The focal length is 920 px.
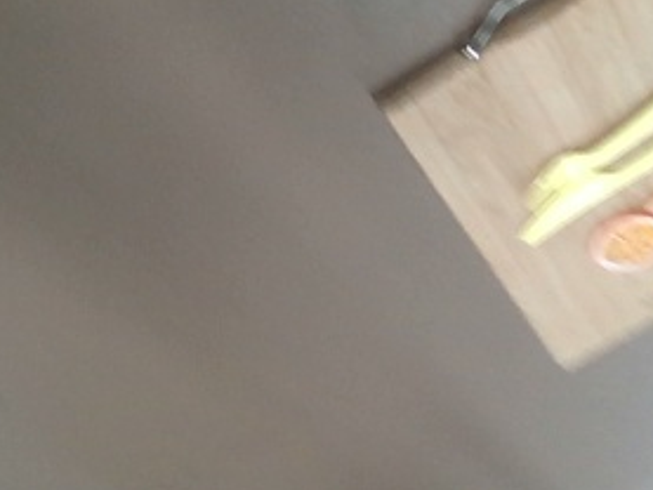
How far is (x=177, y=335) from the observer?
678 mm

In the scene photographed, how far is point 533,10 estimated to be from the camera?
56.1cm

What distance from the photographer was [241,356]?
708 mm

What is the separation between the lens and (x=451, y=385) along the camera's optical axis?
2.586 ft

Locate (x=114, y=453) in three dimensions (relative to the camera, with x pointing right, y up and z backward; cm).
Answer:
(-17.2, -16.9, -74.8)

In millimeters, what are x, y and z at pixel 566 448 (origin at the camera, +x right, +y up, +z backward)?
(237, -200, -894)

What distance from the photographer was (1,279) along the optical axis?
2.001 feet

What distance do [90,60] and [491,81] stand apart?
0.803 ft

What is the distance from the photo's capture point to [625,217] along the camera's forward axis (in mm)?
678

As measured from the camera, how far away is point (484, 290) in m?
0.72

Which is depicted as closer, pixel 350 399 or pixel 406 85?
pixel 406 85

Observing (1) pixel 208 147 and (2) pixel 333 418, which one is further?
(2) pixel 333 418

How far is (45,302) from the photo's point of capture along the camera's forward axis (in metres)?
0.63

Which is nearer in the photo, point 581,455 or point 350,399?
point 350,399

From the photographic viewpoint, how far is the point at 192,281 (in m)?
0.65

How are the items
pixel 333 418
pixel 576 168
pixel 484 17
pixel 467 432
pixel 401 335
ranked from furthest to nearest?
pixel 467 432 → pixel 333 418 → pixel 401 335 → pixel 576 168 → pixel 484 17

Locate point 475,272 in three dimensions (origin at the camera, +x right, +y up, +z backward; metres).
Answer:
(0.115, -0.021, -0.706)

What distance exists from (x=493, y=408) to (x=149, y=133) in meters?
0.43

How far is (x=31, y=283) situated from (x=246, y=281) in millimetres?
147

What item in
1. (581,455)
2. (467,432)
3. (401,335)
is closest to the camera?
(401,335)

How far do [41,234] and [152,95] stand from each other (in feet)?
0.41

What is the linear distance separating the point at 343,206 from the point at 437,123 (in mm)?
92

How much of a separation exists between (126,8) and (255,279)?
22.6cm
